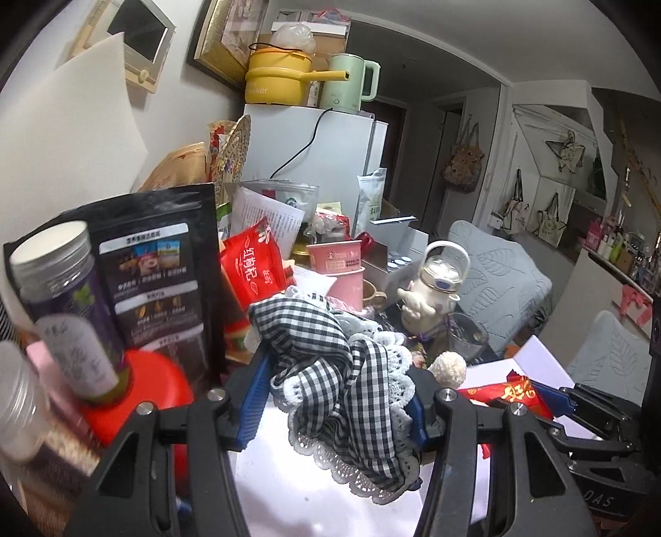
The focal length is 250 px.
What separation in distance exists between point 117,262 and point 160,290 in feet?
0.16

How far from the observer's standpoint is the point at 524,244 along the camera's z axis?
1822mm

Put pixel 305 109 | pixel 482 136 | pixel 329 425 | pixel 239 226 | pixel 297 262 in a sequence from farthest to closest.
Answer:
1. pixel 482 136
2. pixel 305 109
3. pixel 297 262
4. pixel 239 226
5. pixel 329 425

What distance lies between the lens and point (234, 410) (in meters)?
0.07

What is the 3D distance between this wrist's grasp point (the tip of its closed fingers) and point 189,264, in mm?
158

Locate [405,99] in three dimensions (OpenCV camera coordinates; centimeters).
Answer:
(108.5, -255.2, 282.8)

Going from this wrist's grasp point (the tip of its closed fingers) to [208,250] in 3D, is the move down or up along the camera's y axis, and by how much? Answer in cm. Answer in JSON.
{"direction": "up", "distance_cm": 6.2}

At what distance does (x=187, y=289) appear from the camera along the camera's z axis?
8.38 inches

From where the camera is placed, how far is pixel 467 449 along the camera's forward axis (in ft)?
0.16

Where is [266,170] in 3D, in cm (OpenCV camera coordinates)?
(-21.7, -37.7, 80.8)

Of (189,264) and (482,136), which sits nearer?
(189,264)

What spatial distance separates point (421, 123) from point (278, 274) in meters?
3.51

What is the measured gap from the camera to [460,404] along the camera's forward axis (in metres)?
0.07

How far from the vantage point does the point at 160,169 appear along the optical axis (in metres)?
0.20

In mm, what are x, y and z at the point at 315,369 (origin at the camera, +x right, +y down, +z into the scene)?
(-5, 32, 87)

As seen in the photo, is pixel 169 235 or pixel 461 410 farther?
pixel 169 235

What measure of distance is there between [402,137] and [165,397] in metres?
3.92

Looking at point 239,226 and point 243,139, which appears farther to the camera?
point 243,139

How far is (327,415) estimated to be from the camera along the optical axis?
0.282 feet

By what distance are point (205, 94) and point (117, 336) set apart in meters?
0.72

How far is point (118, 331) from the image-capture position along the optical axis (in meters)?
0.17

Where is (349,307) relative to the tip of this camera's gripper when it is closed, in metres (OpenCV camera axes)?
(0.029, 0.005, 0.227)

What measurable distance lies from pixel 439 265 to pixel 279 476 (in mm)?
422

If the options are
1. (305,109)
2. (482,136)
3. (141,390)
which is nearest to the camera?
(141,390)

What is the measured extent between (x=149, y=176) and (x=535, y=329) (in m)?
2.19

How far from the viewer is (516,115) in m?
1.24

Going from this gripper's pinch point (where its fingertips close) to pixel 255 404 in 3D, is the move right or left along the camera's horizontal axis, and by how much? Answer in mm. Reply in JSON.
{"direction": "left", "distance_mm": 26}
